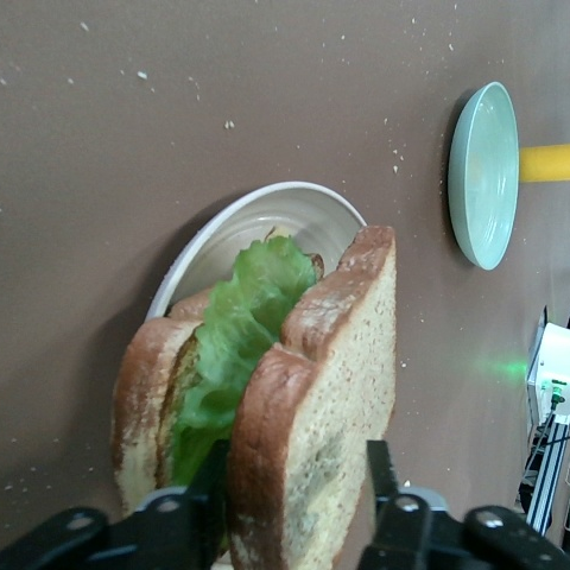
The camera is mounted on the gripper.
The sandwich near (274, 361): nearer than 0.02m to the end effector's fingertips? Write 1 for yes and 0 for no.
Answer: 0
